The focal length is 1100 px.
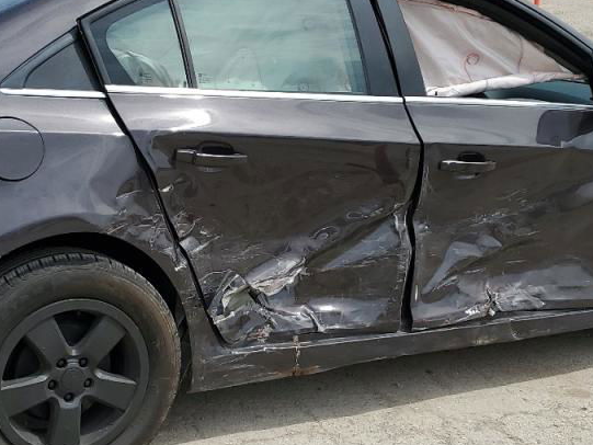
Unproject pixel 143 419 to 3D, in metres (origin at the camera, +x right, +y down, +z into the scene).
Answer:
(-0.48, 0.62, 3.43)

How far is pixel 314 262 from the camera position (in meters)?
3.75

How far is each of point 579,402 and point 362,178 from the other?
133 cm

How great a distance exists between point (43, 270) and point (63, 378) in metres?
0.34

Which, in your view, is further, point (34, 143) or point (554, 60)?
point (554, 60)

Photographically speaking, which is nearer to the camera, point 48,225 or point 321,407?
point 48,225

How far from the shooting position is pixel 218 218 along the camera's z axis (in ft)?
11.5

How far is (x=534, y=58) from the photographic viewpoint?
4375mm

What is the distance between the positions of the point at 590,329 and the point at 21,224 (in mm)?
2677

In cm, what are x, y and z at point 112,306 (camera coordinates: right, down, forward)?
(-56, 25, 330)

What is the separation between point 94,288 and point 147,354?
29 centimetres

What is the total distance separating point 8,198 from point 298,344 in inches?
45.1

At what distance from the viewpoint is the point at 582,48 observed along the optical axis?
14.4 feet

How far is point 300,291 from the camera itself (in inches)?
147

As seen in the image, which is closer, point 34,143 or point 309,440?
point 34,143

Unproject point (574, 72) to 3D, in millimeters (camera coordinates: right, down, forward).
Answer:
(1099, -593, 4415)

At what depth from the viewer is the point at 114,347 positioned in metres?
3.37

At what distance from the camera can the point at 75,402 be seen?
3286mm

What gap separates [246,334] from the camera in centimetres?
366

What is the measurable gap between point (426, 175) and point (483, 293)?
0.55m

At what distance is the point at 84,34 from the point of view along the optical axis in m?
3.41
